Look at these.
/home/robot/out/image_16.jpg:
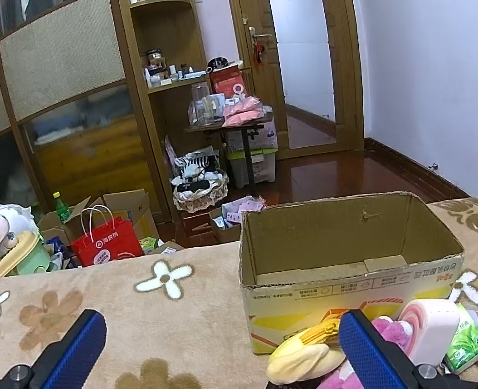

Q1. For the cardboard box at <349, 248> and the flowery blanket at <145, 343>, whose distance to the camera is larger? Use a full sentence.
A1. Of the cardboard box at <349, 248> and the flowery blanket at <145, 343>, the camera is farther from the cardboard box.

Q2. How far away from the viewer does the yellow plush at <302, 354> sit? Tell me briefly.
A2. The depth of the yellow plush at <302, 354> is 0.185 m.

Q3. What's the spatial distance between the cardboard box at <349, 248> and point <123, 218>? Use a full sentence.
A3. Taking depth into account, the cardboard box at <349, 248> and point <123, 218> are 0.920 m apart.

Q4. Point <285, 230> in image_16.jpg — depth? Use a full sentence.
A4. From where the picture was taken, point <285, 230> in image_16.jpg is about 0.367 m away.

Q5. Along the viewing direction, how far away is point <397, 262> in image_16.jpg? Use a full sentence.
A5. The distance from the camera to point <397, 262> in image_16.jpg is 0.366 m.

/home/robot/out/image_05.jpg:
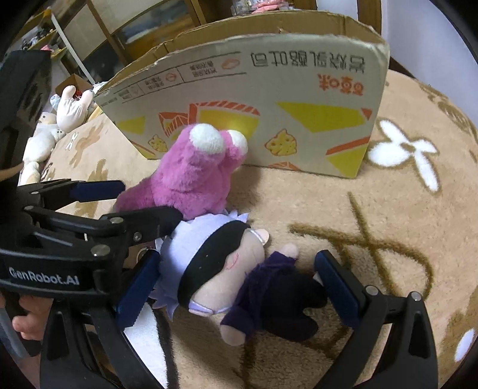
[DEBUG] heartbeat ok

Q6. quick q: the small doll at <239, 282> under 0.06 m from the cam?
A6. nope

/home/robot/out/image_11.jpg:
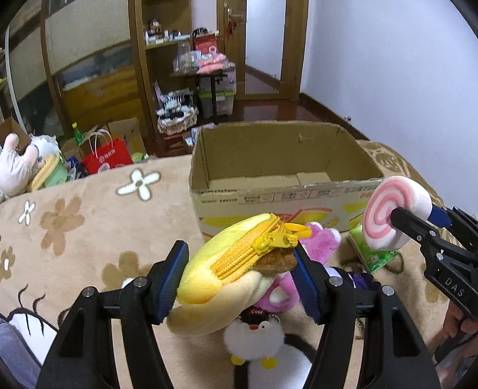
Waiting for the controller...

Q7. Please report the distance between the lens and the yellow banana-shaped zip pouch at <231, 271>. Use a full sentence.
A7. The yellow banana-shaped zip pouch at <231, 271> has a depth from the camera of 0.083 m.

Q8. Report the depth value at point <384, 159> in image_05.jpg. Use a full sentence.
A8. Looking through the camera, point <384, 159> in image_05.jpg is about 0.125 m away.

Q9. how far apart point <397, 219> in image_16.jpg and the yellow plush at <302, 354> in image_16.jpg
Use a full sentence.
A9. The yellow plush at <302, 354> in image_16.jpg lies at a distance from point <397, 219> in image_16.jpg of about 0.261 m.

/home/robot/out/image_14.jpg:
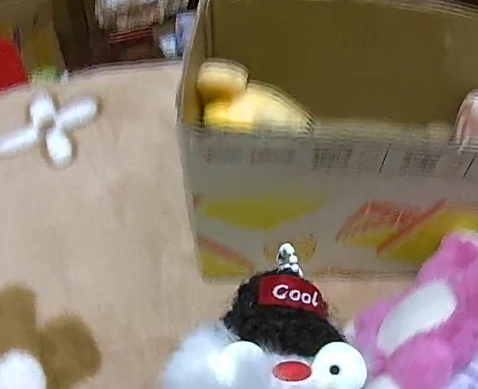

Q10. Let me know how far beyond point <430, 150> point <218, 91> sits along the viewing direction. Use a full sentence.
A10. Point <218, 91> sits deeper in the scene than point <430, 150>, by 0.058 m.

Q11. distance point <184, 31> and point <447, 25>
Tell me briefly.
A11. From point <184, 31> to point <447, 25> it is 0.920 m.

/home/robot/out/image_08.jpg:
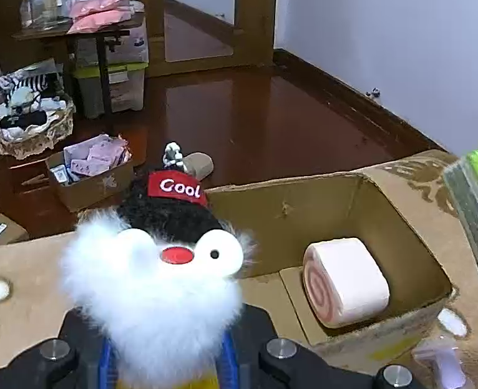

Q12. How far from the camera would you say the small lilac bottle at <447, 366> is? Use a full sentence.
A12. The small lilac bottle at <447, 366> has a depth from the camera of 0.283 m.

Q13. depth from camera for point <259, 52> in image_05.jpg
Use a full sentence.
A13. In camera coordinates, point <259, 52> in image_05.jpg has a depth of 0.068 m.

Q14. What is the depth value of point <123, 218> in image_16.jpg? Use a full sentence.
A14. Along the camera's viewing axis, point <123, 218> in image_16.jpg is 1.055 m out.

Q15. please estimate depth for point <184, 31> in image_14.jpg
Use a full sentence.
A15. The distance between the lens and point <184, 31> in image_14.jpg is 1.084 m.

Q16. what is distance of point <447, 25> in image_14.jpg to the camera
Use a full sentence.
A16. The distance from the camera to point <447, 25> in image_14.jpg is 0.263 m.

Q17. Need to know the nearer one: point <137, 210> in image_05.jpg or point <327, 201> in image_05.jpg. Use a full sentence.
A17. Point <137, 210> in image_05.jpg and point <327, 201> in image_05.jpg differ in depth, and the closer of them is point <137, 210> in image_05.jpg.

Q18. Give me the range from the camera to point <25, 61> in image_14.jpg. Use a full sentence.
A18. Point <25, 61> in image_14.jpg lies at roughly 0.954 m from the camera.

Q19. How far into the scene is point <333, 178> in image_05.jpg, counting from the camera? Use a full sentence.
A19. From the look of it, point <333, 178> in image_05.jpg is 0.136 m from the camera.

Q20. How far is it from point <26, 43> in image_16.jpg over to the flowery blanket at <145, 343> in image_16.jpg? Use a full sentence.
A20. The 3D distance between point <26, 43> in image_16.jpg and the flowery blanket at <145, 343> in image_16.jpg comes to 1.457 m.

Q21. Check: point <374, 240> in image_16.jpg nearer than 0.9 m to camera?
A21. yep

